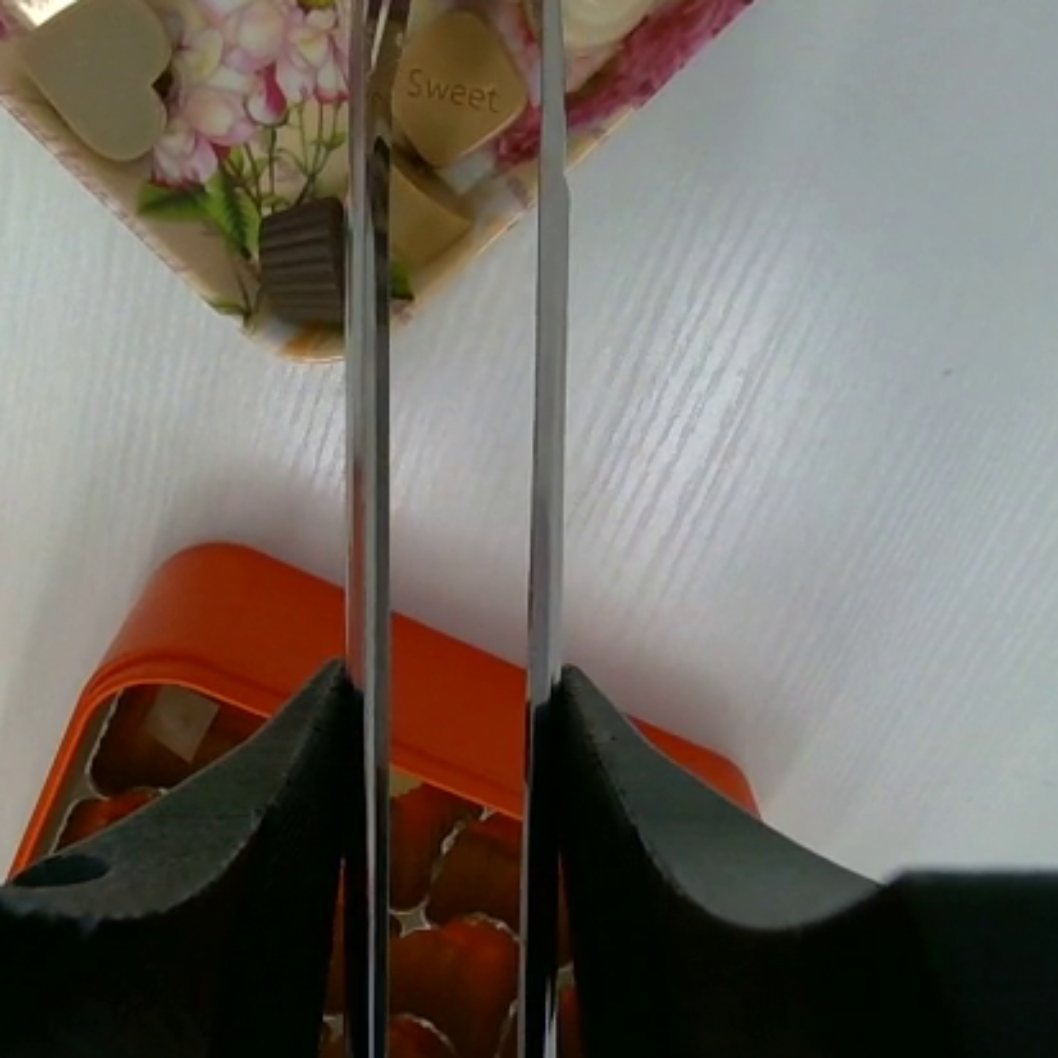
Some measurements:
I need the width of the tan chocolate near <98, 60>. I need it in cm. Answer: 2.6 cm
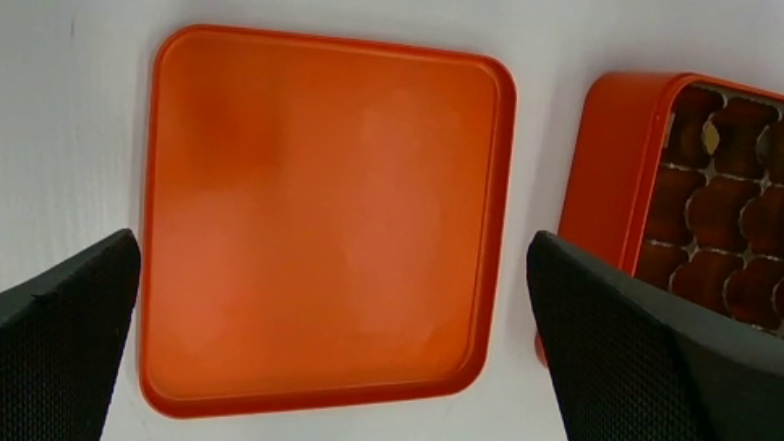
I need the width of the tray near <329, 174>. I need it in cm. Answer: 18.9 cm
